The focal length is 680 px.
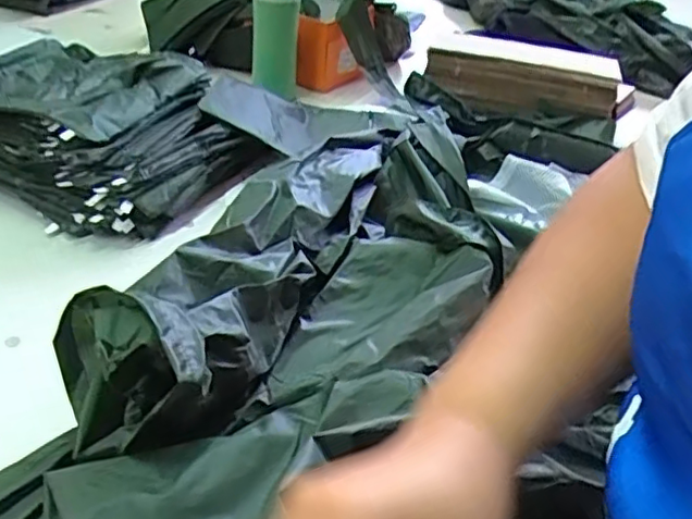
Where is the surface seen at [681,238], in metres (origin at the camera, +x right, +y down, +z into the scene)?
(0.113, -0.007, 0.233)

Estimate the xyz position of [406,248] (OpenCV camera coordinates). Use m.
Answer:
(0.058, -0.010, 0.663)

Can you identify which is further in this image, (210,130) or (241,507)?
(210,130)

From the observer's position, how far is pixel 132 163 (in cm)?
76.2

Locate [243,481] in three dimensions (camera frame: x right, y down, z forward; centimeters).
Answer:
(-6.4, 13.9, 42.1)

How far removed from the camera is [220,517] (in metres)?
0.403

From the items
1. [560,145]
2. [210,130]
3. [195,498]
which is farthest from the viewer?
[560,145]

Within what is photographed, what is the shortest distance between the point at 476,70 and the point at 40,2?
0.872 meters

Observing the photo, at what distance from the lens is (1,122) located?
0.775 meters

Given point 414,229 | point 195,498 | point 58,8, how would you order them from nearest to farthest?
point 195,498, point 414,229, point 58,8

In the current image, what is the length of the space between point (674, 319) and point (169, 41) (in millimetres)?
1272

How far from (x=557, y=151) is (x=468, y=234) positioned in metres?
0.401

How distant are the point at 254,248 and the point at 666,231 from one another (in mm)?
405

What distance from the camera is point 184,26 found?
4.284ft

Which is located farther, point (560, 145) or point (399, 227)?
point (560, 145)

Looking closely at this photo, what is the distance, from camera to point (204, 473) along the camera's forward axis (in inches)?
16.42

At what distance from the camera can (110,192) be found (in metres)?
0.720

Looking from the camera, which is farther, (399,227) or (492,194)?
(492,194)

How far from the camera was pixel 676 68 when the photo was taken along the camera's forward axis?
4.630 ft

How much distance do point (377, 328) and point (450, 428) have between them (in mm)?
320

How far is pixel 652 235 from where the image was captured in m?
0.259

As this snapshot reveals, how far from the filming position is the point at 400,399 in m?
0.463

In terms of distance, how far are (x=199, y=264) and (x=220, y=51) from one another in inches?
32.15
